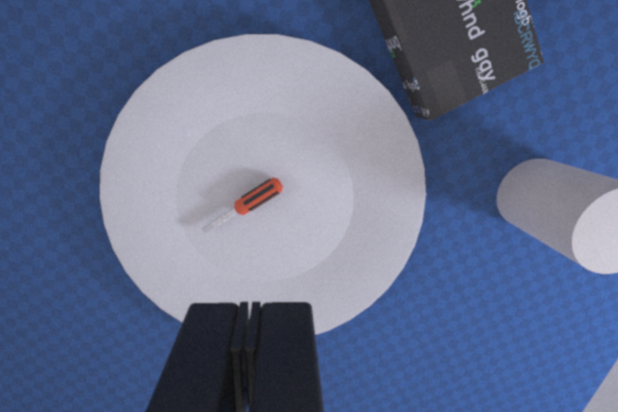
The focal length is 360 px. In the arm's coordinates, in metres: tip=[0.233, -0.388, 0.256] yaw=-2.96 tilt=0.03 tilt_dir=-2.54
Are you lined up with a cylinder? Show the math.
Cylinder: at (583, 214)
Spot straight below the gripper: (266, 166)
Gap right in the picture ≈ 0.207 m
Gap up in the picture ≈ -0.016 m
Picture right, in the arm's axes = (cos(yaw), sin(yaw)) = (cos(-2.96), sin(-2.96)) = (-0.984, -0.181)
Picture up, in the arm's axes = (-sin(yaw), cos(yaw)) = (0.181, -0.984)
Move = gap right × picture right + gap up × picture up = 0.207 × (-0.984, -0.181) + (-0.016) × (0.181, -0.984) = (-0.207, -0.022) m
Target = tip + move = (0.233, -0.388) + (-0.207, -0.022) = (0.026, -0.410) m
Distance to move = √((-0.207)² + (-0.022)²) = 0.208 m
Lined up (within 0.02 m)? 0.208 ≥ 0.02, so no
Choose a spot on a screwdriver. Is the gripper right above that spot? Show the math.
Screwdriver: at (249, 202)
Spot straight below the gripper: (266, 166)
Gap right in the picture ≈ -0.015 m
Gap up in the picture ≈ -0.026 m
Picture right, in the arm's axes = (cos(yaw), sin(yaw)) = (cos(-2.96), sin(-2.96)) = (-0.984, -0.181)
Picture up, in the arm's axes = (-sin(yaw), cos(yaw)) = (0.181, -0.984)
Move = gap right × picture right + gap up × picture up = -0.015 × (-0.984, -0.181) + (-0.026) × (0.181, -0.984) = (0.010, 0.028) m
Target = tip + move = (0.233, -0.388) + (0.010, 0.028) = (0.243, -0.360) m
Distance to move = √(0.010² + 0.028²) = 0.030 m
Lined up (within 0.02 m)? 0.030 ≥ 0.02, so no
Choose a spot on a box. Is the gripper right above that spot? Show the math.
Box: at (452, 32)
Spot straight below the gripper: (266, 166)
Gap right in the picture ≈ 0.131 m
Gap up in the picture ≈ 0.099 m
Picture right, in the arm's axes = (cos(yaw), sin(yaw)) = (cos(-2.96), sin(-2.96)) = (-0.984, -0.181)
Picture up, in the arm's axes = (-sin(yaw), cos(yaw)) = (0.181, -0.984)
Move = gap right × picture right + gap up × picture up = 0.131 × (-0.984, -0.181) + 0.099 × (0.181, -0.984) = (-0.111, -0.121) m
Target = tip + move = (0.233, -0.388) + (-0.111, -0.121) = (0.122, -0.509) m
Distance to move = √((-0.111)² + (-0.121)²) = 0.164 m
Lined up (within 0.02 m)? 0.164 ≥ 0.02, so no
